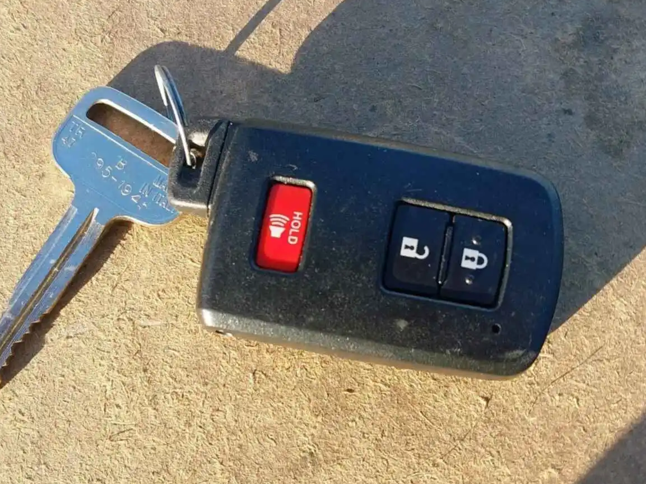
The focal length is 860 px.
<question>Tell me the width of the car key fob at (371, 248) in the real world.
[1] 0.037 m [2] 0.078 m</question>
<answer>[1]</answer>
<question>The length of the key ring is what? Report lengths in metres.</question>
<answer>0.019 m.</answer>
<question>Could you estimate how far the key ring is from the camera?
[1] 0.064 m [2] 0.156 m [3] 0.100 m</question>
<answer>[2]</answer>
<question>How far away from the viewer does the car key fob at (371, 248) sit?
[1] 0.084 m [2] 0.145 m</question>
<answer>[2]</answer>
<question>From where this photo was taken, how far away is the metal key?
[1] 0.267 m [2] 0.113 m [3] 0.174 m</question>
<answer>[3]</answer>
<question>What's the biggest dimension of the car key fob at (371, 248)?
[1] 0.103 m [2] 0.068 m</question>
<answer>[2]</answer>
